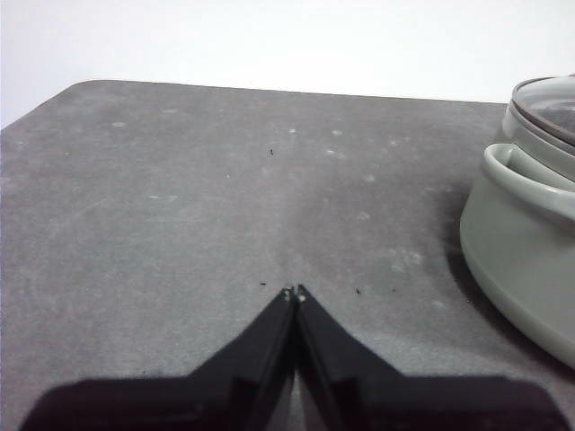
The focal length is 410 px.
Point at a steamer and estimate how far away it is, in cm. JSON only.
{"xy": [526, 242], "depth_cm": 24.2}
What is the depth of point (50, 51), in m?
0.686
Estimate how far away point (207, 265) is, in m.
0.320
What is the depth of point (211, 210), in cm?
38.7
